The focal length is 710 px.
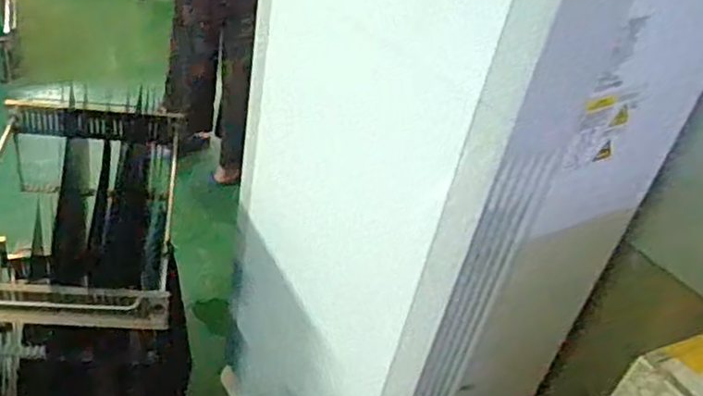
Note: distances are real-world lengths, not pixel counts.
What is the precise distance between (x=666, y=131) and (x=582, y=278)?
0.387m

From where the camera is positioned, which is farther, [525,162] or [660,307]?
[660,307]

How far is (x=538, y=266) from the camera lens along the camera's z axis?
1513mm

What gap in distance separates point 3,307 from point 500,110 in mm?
887

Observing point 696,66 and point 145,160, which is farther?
point 145,160

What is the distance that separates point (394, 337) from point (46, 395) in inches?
29.58

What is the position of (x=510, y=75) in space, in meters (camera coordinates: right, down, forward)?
(0.173, -0.138, 0.885)

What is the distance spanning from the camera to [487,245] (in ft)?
3.420

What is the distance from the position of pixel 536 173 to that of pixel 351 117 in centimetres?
32.6

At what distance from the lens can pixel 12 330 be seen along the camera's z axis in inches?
52.84

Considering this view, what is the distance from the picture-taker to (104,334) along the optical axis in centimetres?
139.2

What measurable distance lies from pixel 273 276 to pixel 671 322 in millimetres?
793

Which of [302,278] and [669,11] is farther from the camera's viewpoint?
[302,278]

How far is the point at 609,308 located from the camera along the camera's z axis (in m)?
1.577

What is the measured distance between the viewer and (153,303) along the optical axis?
1248 millimetres

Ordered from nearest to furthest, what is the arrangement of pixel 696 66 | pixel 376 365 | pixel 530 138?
pixel 530 138, pixel 696 66, pixel 376 365

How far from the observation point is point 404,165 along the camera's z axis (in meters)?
1.107

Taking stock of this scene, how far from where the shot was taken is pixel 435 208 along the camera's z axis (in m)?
1.056

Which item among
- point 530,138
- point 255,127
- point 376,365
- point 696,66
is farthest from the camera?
point 255,127

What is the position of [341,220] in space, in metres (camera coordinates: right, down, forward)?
(-0.025, 0.043, 1.276)

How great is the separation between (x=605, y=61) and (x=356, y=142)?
390 millimetres

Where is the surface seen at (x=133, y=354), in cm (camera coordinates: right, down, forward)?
(-45.7, 32.9, 140.3)

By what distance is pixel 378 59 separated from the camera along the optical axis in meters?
1.097
